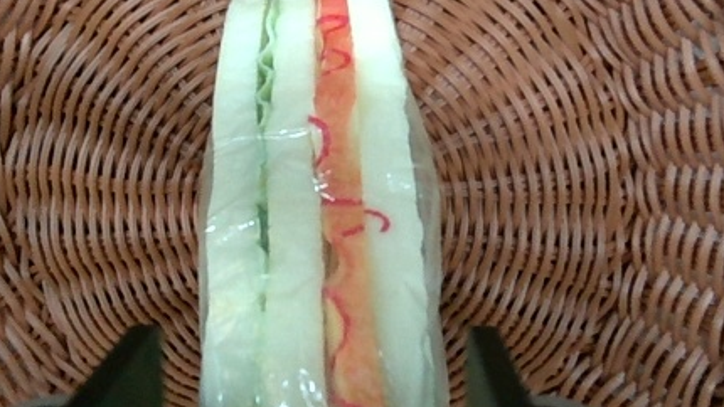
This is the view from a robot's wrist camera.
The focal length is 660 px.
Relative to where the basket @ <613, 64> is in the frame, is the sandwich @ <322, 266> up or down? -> Down.
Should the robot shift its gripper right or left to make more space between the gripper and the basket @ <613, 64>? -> Left.
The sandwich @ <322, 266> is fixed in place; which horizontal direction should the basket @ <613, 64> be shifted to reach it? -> Left.
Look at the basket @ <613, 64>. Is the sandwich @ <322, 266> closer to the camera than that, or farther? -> Closer.
